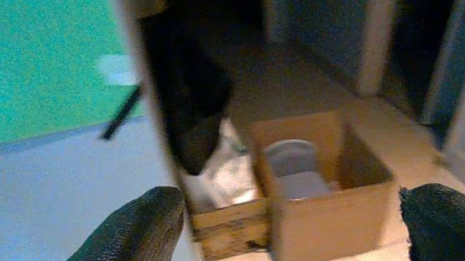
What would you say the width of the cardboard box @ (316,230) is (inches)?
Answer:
12.0 inches
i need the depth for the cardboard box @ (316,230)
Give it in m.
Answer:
0.833 metres
